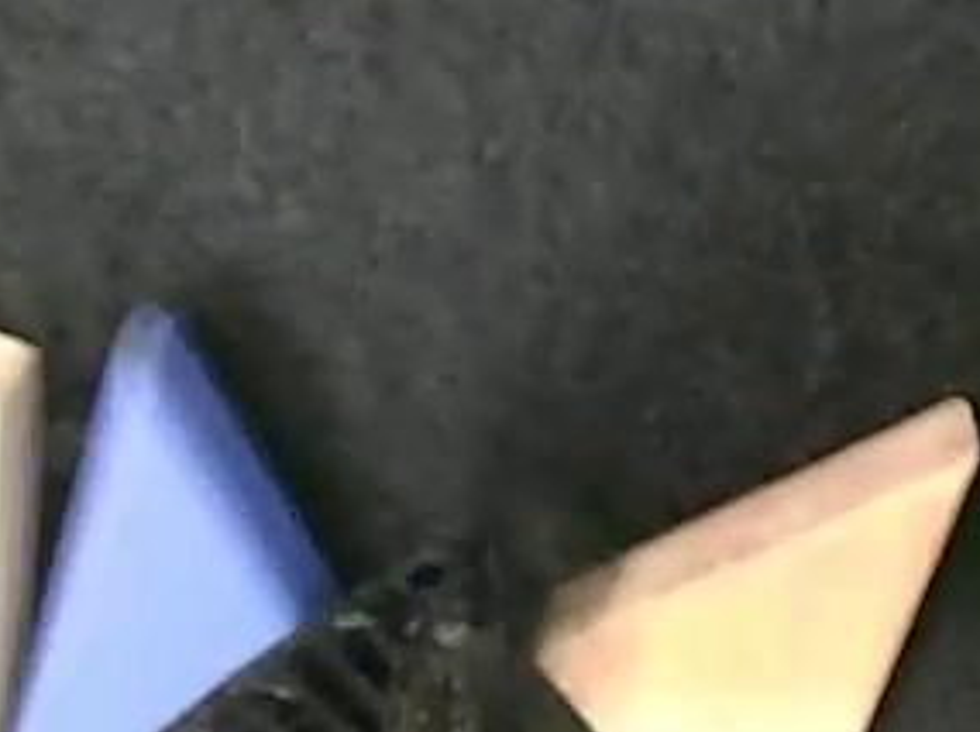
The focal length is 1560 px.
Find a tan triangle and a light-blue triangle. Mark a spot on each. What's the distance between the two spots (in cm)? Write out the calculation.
Tan triangle: at (730, 651), depth ≈ 11.5 cm
Light-blue triangle: at (187, 572), depth ≈ 10.9 cm
Gap in the image plane ≈ 3.9 cm
Depth gap = 11.5 − 10.9 = 0.6 cm
Total distance = √(gap in the image plane² + depth gap²) = √(3.9² + 0.6²) = 3.9 cm
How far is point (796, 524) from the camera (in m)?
0.110
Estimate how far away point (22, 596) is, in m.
0.120
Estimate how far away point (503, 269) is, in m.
0.106
